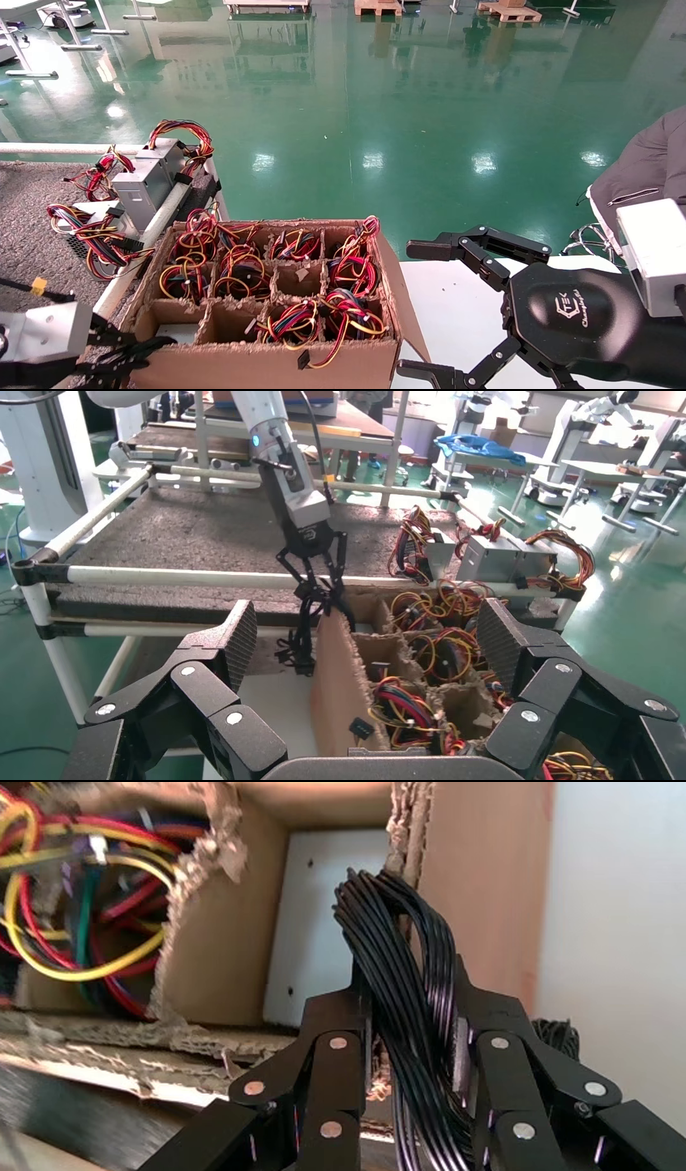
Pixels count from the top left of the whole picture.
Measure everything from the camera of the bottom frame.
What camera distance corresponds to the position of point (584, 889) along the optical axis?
15.25 inches

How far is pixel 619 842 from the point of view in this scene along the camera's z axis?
384 mm

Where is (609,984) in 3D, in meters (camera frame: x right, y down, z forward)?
(0.189, 0.006, 0.380)

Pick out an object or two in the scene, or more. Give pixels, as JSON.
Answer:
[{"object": "power supply", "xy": [326, 933]}]

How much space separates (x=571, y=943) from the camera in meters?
0.387

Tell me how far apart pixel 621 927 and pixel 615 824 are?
75 mm

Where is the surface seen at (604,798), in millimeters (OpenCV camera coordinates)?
(190, -129, 388)

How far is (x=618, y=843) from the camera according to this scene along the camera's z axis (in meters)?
0.384

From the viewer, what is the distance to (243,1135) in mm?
100

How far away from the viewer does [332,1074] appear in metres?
0.114

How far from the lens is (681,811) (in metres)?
0.377

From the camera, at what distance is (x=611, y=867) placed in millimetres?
384
